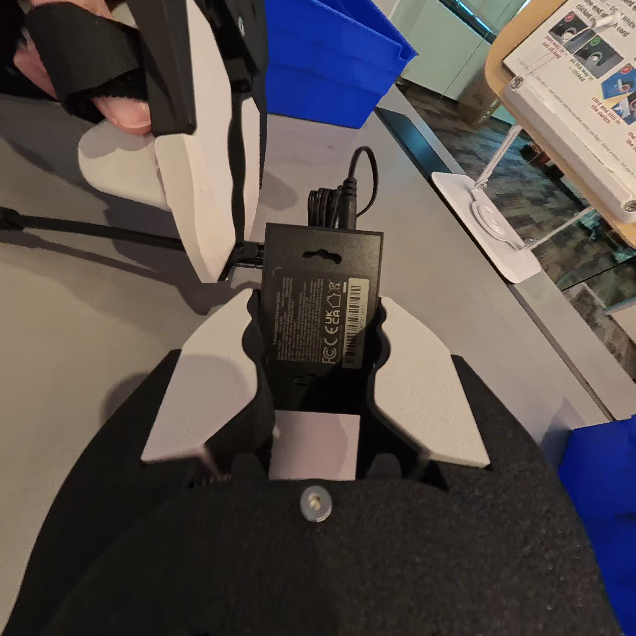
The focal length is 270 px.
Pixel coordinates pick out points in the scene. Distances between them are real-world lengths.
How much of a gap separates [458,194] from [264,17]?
42.1 cm

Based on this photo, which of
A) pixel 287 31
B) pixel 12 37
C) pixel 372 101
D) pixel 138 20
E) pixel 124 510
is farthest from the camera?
pixel 372 101

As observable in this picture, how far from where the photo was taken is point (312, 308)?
0.375ft

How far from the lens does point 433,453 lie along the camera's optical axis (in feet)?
0.20

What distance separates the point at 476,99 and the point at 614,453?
19.071ft

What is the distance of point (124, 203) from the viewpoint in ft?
0.58

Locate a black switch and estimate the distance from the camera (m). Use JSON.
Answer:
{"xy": [321, 309], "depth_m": 0.115}

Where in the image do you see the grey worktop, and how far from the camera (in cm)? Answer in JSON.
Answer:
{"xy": [86, 327], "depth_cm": 13.7}

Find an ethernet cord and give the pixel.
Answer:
[86,225]

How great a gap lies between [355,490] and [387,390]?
0.03m

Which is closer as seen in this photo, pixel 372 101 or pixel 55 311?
pixel 55 311

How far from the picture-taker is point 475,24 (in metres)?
3.44

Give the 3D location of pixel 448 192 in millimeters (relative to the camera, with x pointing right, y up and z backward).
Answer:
(216, 206, -441)

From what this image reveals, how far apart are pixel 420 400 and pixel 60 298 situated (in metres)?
0.18

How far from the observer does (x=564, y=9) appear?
29.9 cm

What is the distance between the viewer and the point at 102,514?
0.163 feet

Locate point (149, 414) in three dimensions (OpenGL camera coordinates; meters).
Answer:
(-0.043, -0.024, -0.068)

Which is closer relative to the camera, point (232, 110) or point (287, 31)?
point (232, 110)

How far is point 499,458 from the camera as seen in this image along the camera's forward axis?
0.197ft

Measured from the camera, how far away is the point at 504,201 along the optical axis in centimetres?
320.7
